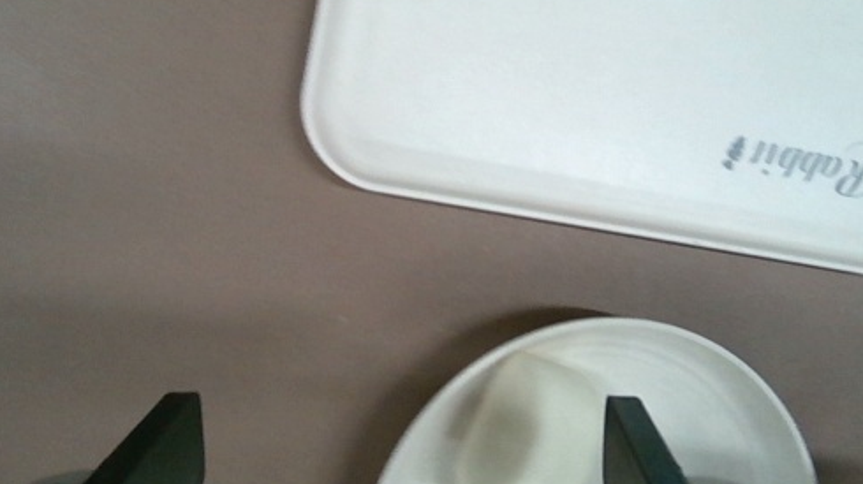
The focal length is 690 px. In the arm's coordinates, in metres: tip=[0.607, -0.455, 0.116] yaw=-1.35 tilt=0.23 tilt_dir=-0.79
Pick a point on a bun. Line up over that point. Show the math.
Bun: pixel (522, 444)
Spot straight below the gripper: (366, 340)
Error right in the image ≈ 0.054 m
Error up in the image ≈ -0.036 m
Image right, in the arm's axes = (cos(yaw), sin(yaw)) = (cos(-1.35), sin(-1.35)) = (0.219, -0.976)
Image up, in the arm's axes = (-sin(yaw), cos(yaw)) = (0.976, 0.219)
Move = error right * image right + error up * image up = 0.054 * (0.219, -0.976) + (-0.036) * (0.976, 0.219) = (-0.023, -0.061) m
Goal = tip + move = (0.607, -0.455) + (-0.023, -0.061) = (0.584, -0.516) m
Length of the move = sqrt((-0.023)^2 + (-0.061)^2) = 0.065 m
Lined up to begin with (within 0.02 m)? 0.065 >= 0.02, so no
